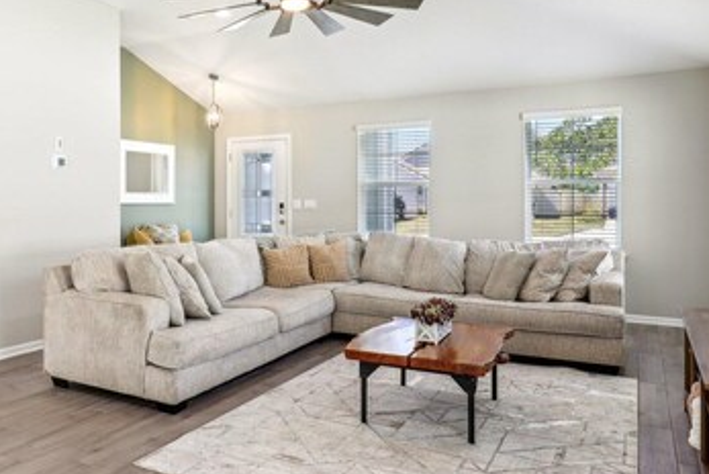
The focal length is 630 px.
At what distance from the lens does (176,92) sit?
7665 millimetres

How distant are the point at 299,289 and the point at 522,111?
3090mm

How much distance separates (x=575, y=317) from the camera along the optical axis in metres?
4.86

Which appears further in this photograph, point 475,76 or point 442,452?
point 475,76

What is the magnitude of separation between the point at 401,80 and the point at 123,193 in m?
3.36

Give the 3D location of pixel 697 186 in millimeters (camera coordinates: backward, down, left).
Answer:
(-6234, -480, -3059)

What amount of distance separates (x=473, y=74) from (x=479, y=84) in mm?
268

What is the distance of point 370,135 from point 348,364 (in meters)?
3.57

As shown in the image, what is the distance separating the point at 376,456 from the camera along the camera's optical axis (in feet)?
10.3

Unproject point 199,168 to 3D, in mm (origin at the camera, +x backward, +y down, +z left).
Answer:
(-8151, -923, 2099)

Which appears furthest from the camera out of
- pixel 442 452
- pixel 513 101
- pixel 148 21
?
pixel 513 101

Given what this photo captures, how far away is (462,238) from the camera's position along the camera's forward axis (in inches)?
278

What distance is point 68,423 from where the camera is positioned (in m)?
3.34

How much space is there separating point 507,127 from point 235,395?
431 centimetres

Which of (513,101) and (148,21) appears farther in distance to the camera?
(513,101)

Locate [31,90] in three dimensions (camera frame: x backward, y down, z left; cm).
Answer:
(-469, -119, 262)

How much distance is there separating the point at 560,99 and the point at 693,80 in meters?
1.10

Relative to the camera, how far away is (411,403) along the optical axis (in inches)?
153

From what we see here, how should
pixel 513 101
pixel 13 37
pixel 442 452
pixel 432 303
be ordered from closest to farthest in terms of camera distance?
pixel 442 452 < pixel 432 303 < pixel 13 37 < pixel 513 101

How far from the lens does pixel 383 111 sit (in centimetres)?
740

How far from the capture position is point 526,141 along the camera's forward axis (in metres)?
6.81

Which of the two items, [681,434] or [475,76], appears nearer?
[681,434]

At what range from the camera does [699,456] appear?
3.21 meters
